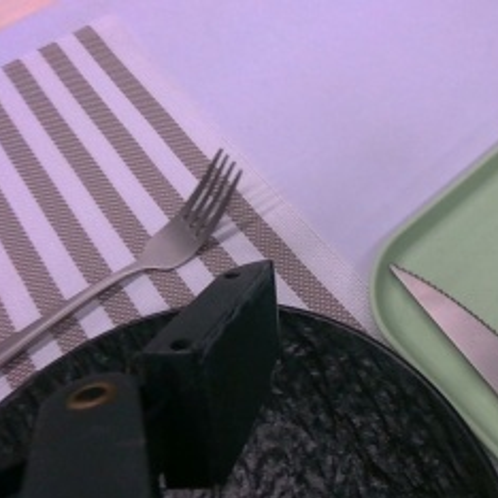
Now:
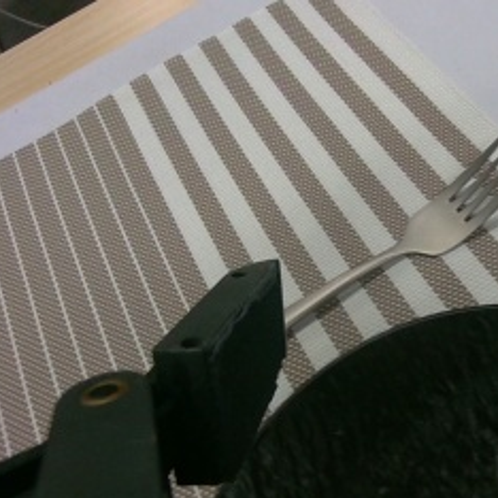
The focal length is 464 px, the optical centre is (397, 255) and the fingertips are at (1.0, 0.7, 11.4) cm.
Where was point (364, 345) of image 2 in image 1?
[78, 350]
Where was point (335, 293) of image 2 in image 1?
[72, 312]
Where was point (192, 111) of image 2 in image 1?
out of view
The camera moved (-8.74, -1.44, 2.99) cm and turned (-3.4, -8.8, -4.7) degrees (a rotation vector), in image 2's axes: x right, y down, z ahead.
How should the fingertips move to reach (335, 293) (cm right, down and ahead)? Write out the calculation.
In image 1: (72, 312)
Lens distortion: small
Without the rotation = (72, 312) rotated by (3.4, 8.8, 4.7) degrees = (167, 259)
Parallax in x = 167 − 335 = -168 px
Pixels from centre = 167 − 397 = -230 px
Depth = (focal length × move right − pixels from centre × move ahead) / parallax = (464 × (-8.74) − (-230) × 2.99) / (-168) = (-4055.36 − (-687.7)) / (-168) = -3367.66 / (-168) = 20.0 cm
Right of the camera = (x − centre x) × depth / focal length = (335 − 397) × 20.0 / 464 = -2.7 cm
Down from the camera = (y − centre y) × depth / focal length = (293 − 255) × 20.0 / 464 = 1.6 cm
Offset = (right, down, depth) − fingertips = (-2.7, 1.6, 20.0) − (1.0, 0.7, 11.4) = (-3.7, 0.9, 8.6) cm
Would the fingertips close on that exact spot? no
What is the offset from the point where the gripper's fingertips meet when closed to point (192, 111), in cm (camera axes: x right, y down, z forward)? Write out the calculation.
In image 1: out of view, so can't triangulate
Estimated depth ≈ 25.4 cm
Right of the camera = (x − centre x) × depth / focal length = (192 − 397) × 25.4 / 464 = -11.2 cm
Down from the camera = (y − centre y) × depth / focal length = (111 − 255) × 25.4 / 464 = -7.9 cm
Offset = (right, down, depth) − fingertips = (-11.2, -7.9, 25.4) − (1.0, 0.7, 11.4) = (-12.2, -8.6, 14.0) cm
Would the fingertips close on that exact spot? no
